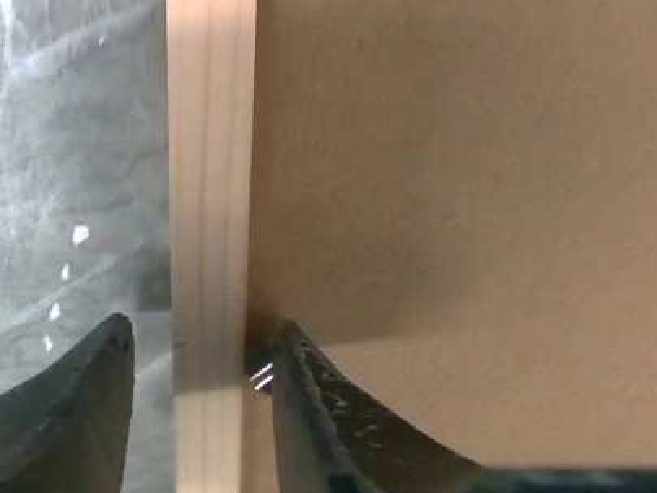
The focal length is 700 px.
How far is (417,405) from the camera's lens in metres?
0.177

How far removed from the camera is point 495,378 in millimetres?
177

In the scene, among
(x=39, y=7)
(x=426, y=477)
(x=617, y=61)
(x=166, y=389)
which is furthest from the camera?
(x=166, y=389)

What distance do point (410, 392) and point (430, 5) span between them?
0.295 ft

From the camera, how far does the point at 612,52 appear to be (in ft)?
0.475

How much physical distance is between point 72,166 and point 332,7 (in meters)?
0.059

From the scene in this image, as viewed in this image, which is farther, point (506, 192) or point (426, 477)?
point (506, 192)

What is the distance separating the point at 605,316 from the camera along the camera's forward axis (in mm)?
174

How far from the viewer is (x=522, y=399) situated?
18.2cm

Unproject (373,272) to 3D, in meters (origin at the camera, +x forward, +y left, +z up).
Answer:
(0.157, -0.009, -0.006)

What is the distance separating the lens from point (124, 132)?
13.5cm

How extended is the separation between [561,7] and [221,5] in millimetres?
64

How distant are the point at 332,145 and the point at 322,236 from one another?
0.066 ft

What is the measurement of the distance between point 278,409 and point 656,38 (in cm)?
10.2

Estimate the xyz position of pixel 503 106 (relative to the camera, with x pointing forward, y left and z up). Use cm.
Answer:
(14.6, -3.4, 2.8)

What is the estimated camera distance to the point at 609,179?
15.7 centimetres

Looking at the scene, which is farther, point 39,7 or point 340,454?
point 39,7

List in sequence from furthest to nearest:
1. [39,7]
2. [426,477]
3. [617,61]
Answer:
[617,61] > [39,7] > [426,477]

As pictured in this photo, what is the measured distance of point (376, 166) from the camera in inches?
5.76

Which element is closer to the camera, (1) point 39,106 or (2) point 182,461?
(1) point 39,106

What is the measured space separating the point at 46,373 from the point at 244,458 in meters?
0.084

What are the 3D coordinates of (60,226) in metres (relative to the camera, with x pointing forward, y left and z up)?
(0.142, 0.056, 0.004)

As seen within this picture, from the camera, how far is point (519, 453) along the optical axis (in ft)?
0.626
